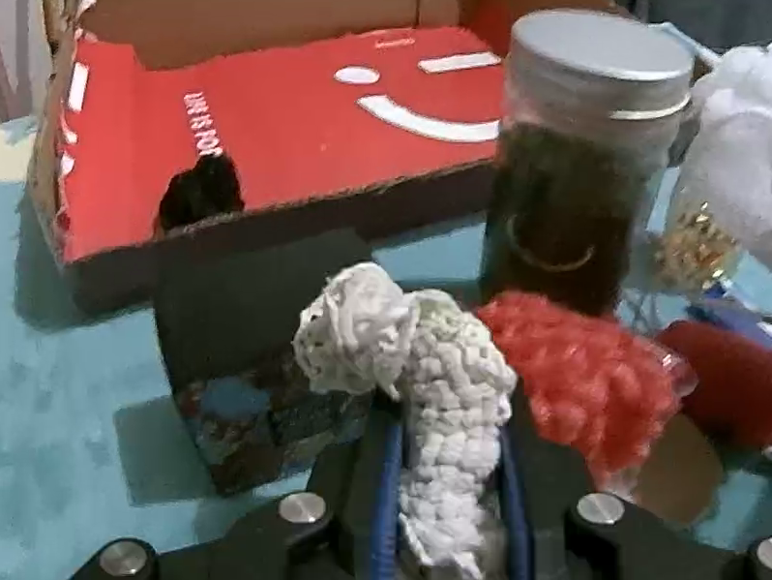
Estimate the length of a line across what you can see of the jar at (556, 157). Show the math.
Real size ≈ 5.2 cm
Edge pixels: (497, 148), (661, 174)
Size in the image = √((661 − 497)² + (174 − 148)²) = 166 px
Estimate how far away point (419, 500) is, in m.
0.09
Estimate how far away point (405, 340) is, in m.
0.10
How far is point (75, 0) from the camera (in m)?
0.33
